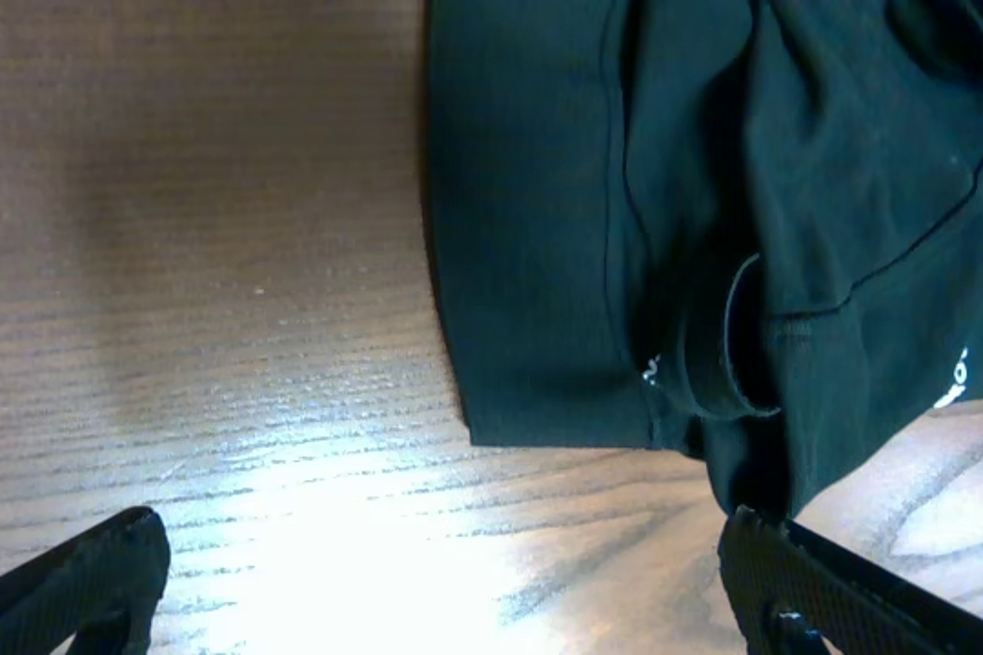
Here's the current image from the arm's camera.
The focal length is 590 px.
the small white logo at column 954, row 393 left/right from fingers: right 21 cm
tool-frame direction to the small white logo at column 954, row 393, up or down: down
